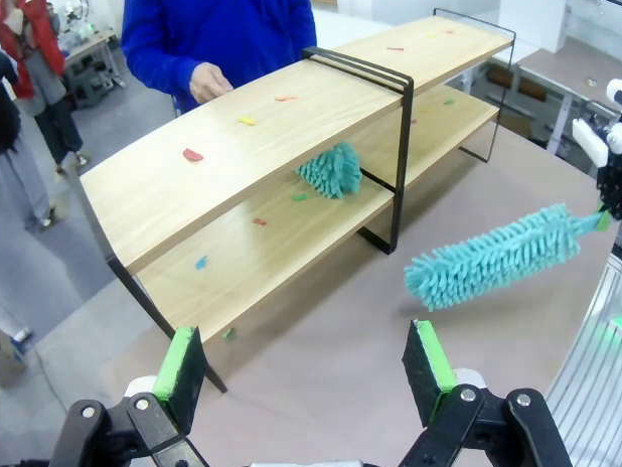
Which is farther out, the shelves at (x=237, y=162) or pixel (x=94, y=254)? pixel (x=94, y=254)
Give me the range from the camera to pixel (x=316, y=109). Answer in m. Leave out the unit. 0.444
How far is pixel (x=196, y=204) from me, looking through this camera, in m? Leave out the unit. 0.351
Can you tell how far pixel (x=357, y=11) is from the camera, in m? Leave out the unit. 1.828
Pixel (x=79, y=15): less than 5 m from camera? yes
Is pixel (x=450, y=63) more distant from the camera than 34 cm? yes
